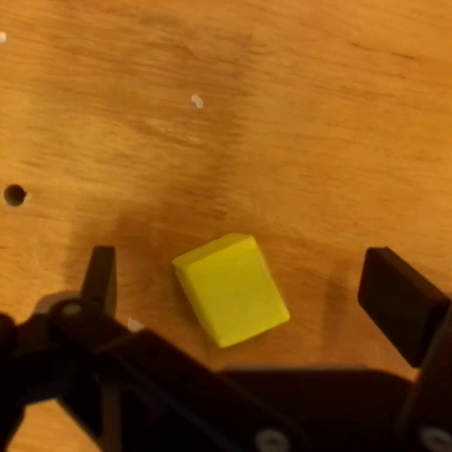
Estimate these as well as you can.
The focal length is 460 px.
How wide does the block measure?
3.1 cm
Could you estimate how far the block is from the camera?
16.7 cm
